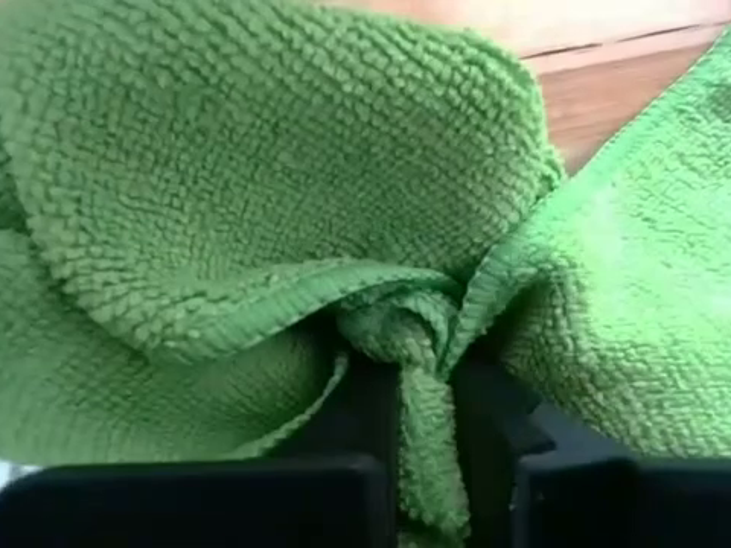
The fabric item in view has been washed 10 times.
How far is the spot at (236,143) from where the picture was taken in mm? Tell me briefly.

Approximately 95 millimetres.

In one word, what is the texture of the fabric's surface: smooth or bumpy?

Bumpy

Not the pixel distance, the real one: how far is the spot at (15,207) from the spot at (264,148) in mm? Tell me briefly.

Roughly 49 millimetres in a straight line.

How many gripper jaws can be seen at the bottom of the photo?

There are two gripper jaws.

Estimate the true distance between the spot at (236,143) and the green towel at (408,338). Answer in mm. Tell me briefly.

About 50 millimetres apart.

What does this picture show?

A green, fluffy cloth is bunched up between the black jaws of a gripper, with a wood-like surface behind it.

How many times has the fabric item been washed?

10 times

